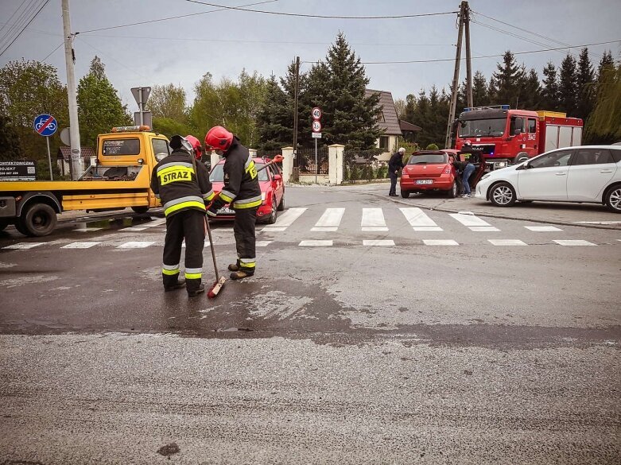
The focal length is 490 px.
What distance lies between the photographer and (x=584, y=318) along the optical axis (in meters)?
4.54

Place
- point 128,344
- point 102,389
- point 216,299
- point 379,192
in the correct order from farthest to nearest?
point 379,192 > point 216,299 > point 128,344 > point 102,389

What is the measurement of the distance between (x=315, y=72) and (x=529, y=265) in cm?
2814

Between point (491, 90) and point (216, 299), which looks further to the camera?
point (491, 90)

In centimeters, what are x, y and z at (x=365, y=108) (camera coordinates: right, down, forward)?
(356, -805, 3191)

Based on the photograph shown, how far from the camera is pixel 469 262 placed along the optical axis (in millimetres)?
7145

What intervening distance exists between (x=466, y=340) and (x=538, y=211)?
10.0 m

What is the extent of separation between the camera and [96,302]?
5.29m

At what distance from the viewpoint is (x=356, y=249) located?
8.24 m

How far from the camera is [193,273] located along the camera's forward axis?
5465mm

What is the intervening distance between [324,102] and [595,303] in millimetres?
29250

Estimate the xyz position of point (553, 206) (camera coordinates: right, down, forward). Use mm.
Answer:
(6870, -743, 13922)

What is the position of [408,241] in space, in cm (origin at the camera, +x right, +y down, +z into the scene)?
(180, 16, 902)

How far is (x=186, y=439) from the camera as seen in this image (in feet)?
8.58

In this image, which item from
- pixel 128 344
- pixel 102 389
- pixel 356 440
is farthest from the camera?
pixel 128 344

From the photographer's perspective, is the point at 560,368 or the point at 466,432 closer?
the point at 466,432

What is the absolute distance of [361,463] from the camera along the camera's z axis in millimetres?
2404

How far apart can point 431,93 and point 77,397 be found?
75257mm

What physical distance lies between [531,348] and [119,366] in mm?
3122

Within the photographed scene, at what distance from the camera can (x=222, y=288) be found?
19.1 ft

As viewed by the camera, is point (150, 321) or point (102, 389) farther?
point (150, 321)

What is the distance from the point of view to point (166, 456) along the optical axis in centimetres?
247

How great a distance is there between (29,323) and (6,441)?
2.27m
